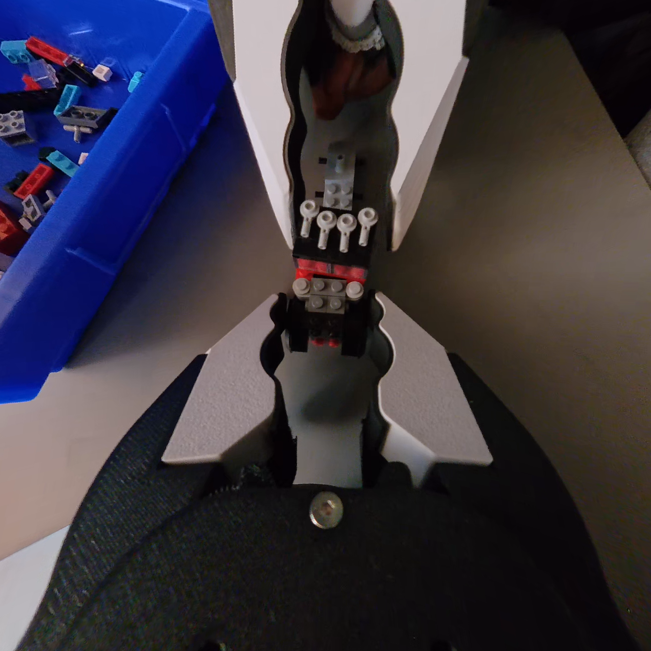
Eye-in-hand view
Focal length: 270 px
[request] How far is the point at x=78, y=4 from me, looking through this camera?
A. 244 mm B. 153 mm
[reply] B. 153 mm
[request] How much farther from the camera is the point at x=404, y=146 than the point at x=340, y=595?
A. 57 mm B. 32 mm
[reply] A. 57 mm
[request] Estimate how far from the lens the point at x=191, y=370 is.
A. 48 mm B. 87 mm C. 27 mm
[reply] B. 87 mm
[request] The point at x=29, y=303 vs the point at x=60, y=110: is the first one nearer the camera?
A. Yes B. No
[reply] A. Yes
